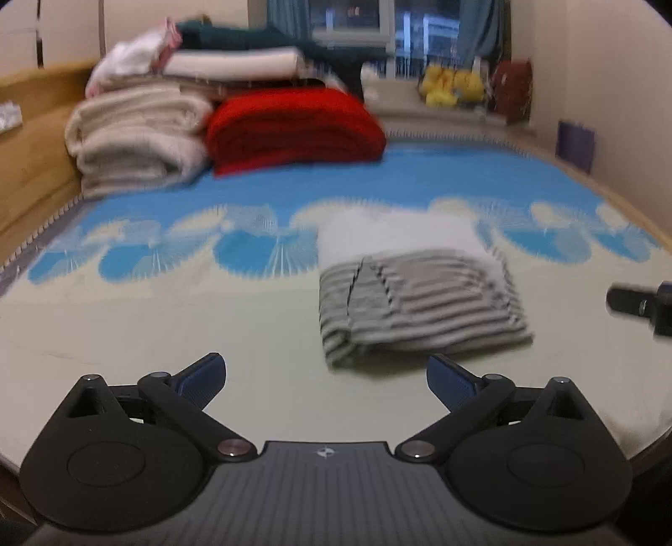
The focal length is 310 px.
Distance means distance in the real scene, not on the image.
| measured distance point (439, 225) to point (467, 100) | 133.2 centimeters |
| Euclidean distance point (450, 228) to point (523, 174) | 76.8 centimeters |
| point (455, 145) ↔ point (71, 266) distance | 143.0 centimeters |
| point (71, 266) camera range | 54.8 centimeters |
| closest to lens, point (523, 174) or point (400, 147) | Point (523, 174) |
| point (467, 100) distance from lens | 131.1 centimeters |
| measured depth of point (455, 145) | 118.3 centimeters |
